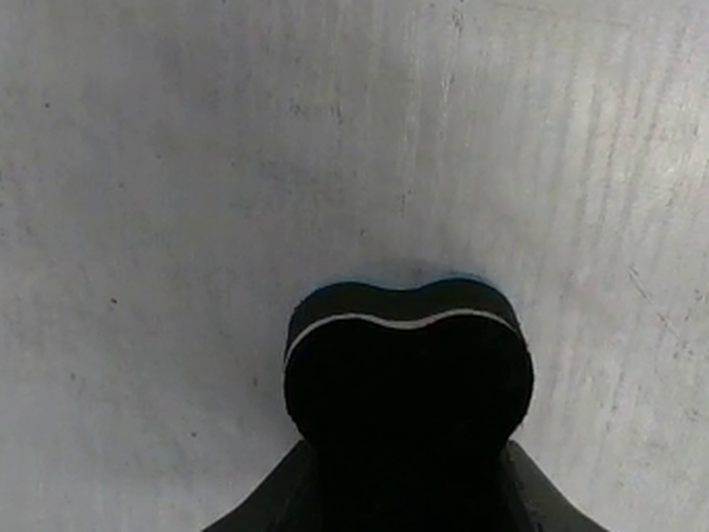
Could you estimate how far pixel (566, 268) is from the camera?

about 14.0 centimetres

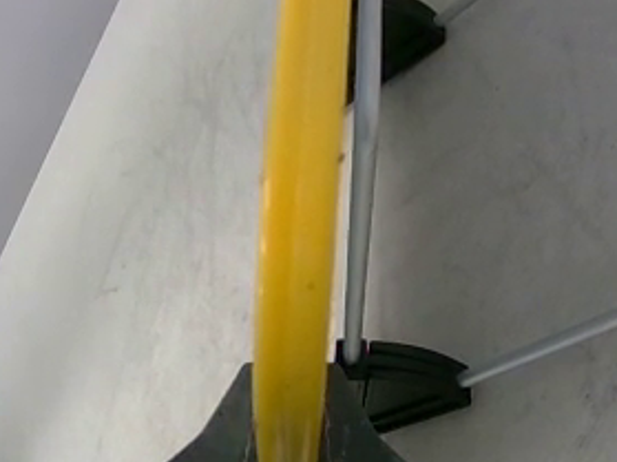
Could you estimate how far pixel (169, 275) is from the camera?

about 45.4 centimetres

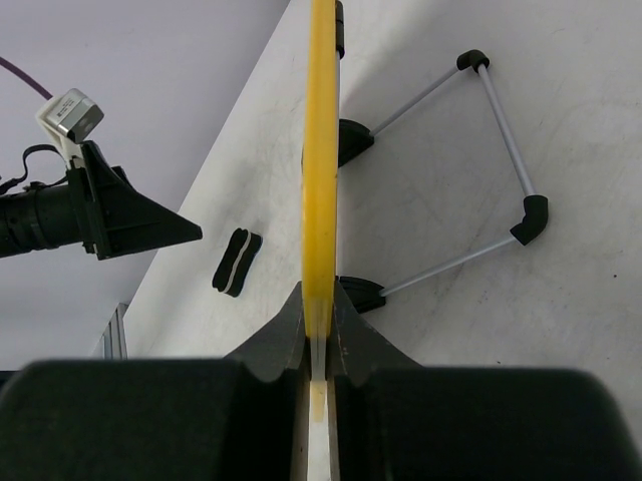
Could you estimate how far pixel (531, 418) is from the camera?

about 3.0 centimetres

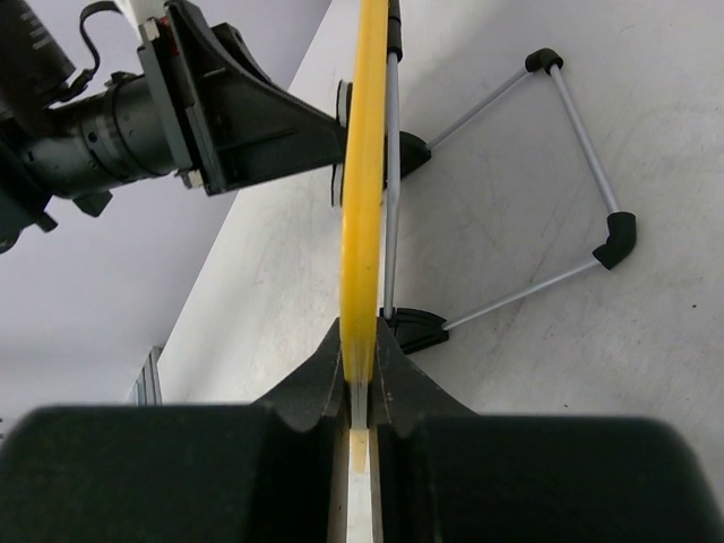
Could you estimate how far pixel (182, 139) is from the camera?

about 23.8 centimetres

